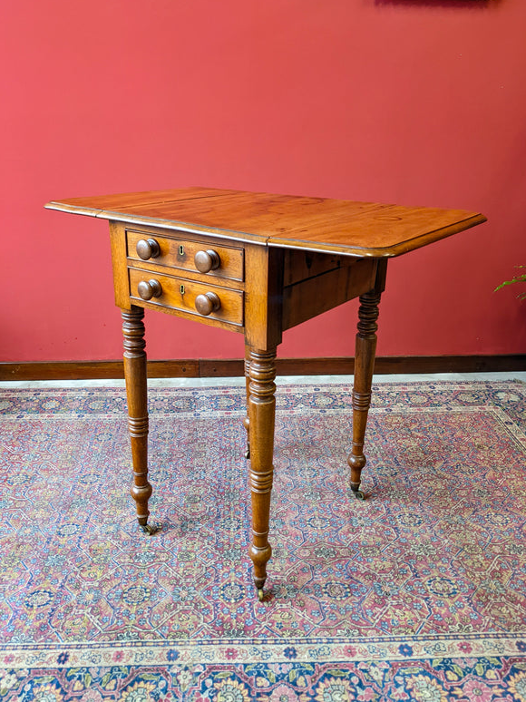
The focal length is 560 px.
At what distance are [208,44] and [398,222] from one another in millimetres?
1905

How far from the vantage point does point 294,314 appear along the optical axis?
1.57 meters

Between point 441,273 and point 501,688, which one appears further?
point 441,273

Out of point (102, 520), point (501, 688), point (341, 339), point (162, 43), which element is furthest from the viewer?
point (341, 339)

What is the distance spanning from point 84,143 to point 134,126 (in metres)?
0.28

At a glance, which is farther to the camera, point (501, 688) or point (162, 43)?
point (162, 43)

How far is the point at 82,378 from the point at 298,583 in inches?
78.5

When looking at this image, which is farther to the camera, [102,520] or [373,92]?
[373,92]

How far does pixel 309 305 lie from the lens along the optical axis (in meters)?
1.63

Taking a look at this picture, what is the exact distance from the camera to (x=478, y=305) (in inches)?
132

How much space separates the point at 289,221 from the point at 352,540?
1.19 meters

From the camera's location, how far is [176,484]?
2.36 meters

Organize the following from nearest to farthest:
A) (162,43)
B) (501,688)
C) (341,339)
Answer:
(501,688) < (162,43) < (341,339)

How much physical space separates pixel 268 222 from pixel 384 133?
181 centimetres

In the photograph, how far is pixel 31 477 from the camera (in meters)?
2.38

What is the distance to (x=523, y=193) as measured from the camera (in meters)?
3.15

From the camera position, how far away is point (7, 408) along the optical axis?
2971mm

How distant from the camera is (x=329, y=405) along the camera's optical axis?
9.95ft

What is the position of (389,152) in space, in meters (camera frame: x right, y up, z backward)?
(0.69, 1.08, -3.03)

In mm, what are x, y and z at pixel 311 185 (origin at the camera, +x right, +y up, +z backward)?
(266, 908, -3065)

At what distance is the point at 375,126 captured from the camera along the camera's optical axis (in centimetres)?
299

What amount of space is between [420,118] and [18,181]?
2.18 m

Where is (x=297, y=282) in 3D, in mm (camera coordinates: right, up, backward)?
(93, 188, -1535)
